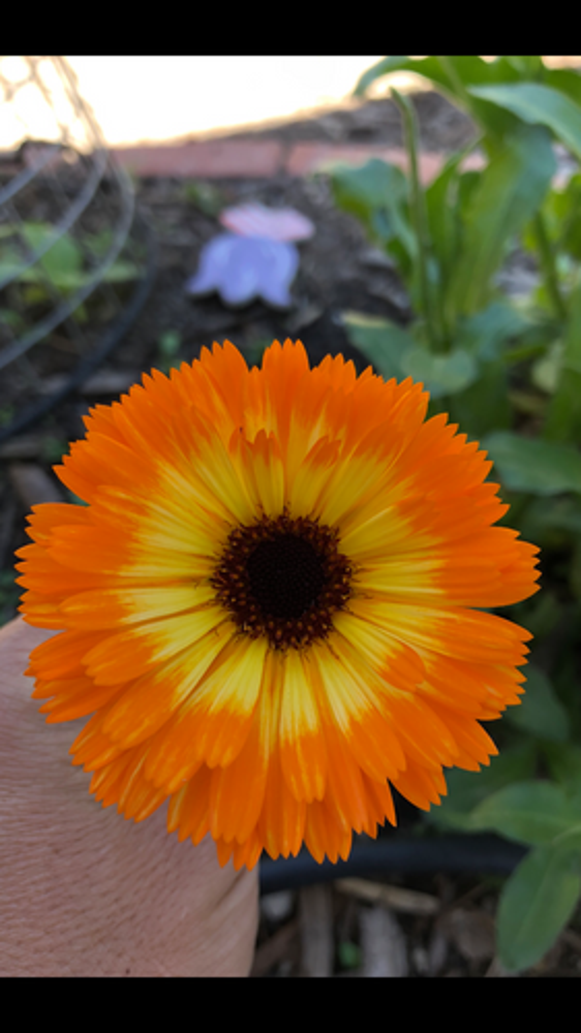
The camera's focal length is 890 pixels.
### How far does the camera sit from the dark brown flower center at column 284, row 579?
Roughly 13.5cm

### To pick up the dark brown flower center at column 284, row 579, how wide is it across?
Roughly 1.9cm

